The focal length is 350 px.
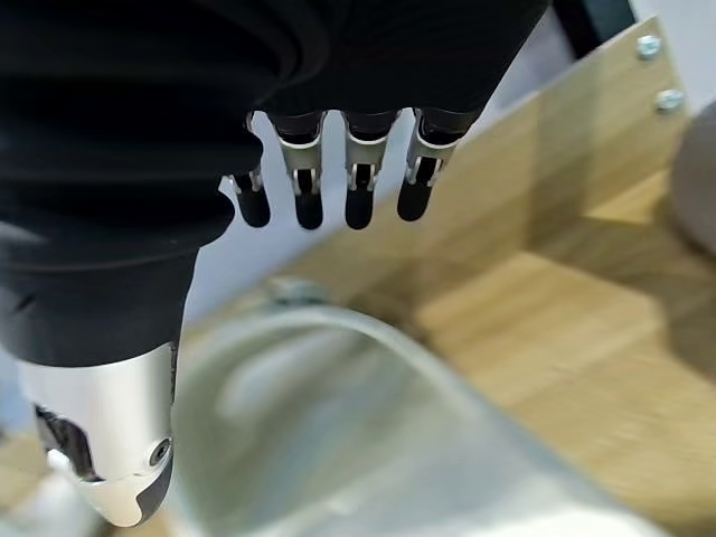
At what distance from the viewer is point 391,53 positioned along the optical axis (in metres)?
0.065

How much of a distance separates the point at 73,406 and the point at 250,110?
2.58 inches

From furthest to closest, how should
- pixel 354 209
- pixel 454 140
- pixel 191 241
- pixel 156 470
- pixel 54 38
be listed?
pixel 354 209, pixel 454 140, pixel 156 470, pixel 191 241, pixel 54 38

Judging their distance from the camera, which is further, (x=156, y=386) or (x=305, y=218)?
(x=305, y=218)

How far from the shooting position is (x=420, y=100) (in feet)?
0.263

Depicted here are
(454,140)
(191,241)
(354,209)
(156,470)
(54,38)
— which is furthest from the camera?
(354,209)

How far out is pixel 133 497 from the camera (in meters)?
0.084

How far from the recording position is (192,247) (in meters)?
0.063

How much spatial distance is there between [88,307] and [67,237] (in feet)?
0.050

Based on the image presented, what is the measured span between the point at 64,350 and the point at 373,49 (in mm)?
78

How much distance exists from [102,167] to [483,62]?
0.071m

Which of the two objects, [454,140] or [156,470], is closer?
[156,470]

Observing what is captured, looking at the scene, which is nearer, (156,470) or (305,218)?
(156,470)

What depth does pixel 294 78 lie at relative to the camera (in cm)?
6.1

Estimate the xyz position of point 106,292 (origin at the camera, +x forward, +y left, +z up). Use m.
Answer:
(0.061, 0.040, -0.001)

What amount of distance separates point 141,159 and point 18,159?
1.3cm

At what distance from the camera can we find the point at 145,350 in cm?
7.1

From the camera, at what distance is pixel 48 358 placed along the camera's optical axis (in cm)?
6.4

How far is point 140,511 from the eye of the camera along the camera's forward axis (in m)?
0.089

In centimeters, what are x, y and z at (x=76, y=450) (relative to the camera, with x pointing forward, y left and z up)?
(7.4, 5.5, -3.4)

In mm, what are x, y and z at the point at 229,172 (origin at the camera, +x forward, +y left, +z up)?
(61, 19, 19)

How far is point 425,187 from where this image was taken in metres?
0.153

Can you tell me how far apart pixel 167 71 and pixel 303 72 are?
0.024 m
